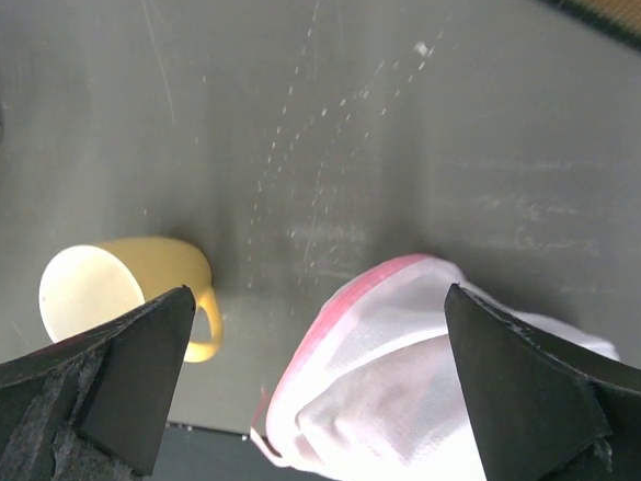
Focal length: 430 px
Q1. Please compare the bra at (357,414) and pixel (197,377) and say which is nearer to the camera. Tell me briefly.
A1. Closer: the bra at (357,414)

Q2. Judging from the image, how far is the bra at (357,414) from pixel (473,186)? No need to be exact. Answer in a sentence.
A2. They're about 173 mm apart.

Q3. Which one is closer up, pixel (609,253) or pixel (184,214)? Answer in a sentence.
A3. That's pixel (609,253).

Q4. Distance between pixel (224,138) and pixel (628,446) please
No need to be exact. Tell me briefly.
A4. Estimated: 328 mm.

Q5. Depth comparison between pixel (224,138) and pixel (628,446): which is farther? Answer in a sentence.
A5. Pixel (224,138) is the more distant one.

